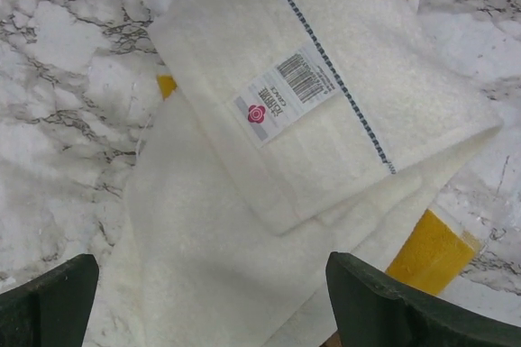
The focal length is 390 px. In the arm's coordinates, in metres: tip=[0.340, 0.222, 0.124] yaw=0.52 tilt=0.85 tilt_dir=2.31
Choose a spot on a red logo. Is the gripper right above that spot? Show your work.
Red logo: pixel (257, 110)
Going straight down, the gripper lands at: (240, 242)
Offset right in the image ~ 0.009 m
Offset up in the image ~ 0.065 m
Image right, in the arm's axes = (cos(yaw), sin(yaw)) = (cos(0.52), sin(0.52)) = (0.868, 0.497)
Image up, in the arm's axes = (-sin(yaw), cos(yaw)) = (-0.497, 0.868)
Move = offset right * image right + offset up * image up = 0.009 * (0.868, 0.497) + 0.065 * (-0.497, 0.868) = (-0.024, 0.061) m
Goal = tip + move = (0.340, 0.222) + (-0.024, 0.061) = (0.316, 0.283) m
Distance to move = sqrt((-0.024)**2 + 0.061**2) = 0.066 m
Lined up (within 0.02 m)? 0.066 >= 0.02, so no
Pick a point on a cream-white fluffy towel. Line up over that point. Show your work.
Cream-white fluffy towel: pixel (315, 61)
Going straight down, the gripper lands at: (240, 242)
Offset right in the image ~ 0.037 m
Offset up in the image ~ 0.087 m
Image right, in the arm's axes = (cos(yaw), sin(yaw)) = (cos(0.52), sin(0.52)) = (0.868, 0.497)
Image up, in the arm's axes = (-sin(yaw), cos(yaw)) = (-0.497, 0.868)
Move = offset right * image right + offset up * image up = 0.037 * (0.868, 0.497) + 0.087 * (-0.497, 0.868) = (-0.011, 0.094) m
Goal = tip + move = (0.340, 0.222) + (-0.011, 0.094) = (0.329, 0.316) m
Distance to move = sqrt((-0.011)**2 + 0.094**2) = 0.095 m
Lined up before the move (within 0.02 m)? 0.095 >= 0.02, so no
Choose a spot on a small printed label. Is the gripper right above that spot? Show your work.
Small printed label: pixel (295, 86)
Going straight down, the gripper lands at: (240, 242)
Offset right in the image ~ 0.027 m
Offset up in the image ~ 0.076 m
Image right, in the arm's axes = (cos(yaw), sin(yaw)) = (cos(0.52), sin(0.52)) = (0.868, 0.497)
Image up, in the arm's axes = (-sin(yaw), cos(yaw)) = (-0.497, 0.868)
Move = offset right * image right + offset up * image up = 0.027 * (0.868, 0.497) + 0.076 * (-0.497, 0.868) = (-0.014, 0.079) m
Goal = tip + move = (0.340, 0.222) + (-0.014, 0.079) = (0.326, 0.301) m
Distance to move = sqrt((-0.014)**2 + 0.079**2) = 0.080 m
Lined up (within 0.02 m)? 0.080 >= 0.02, so no
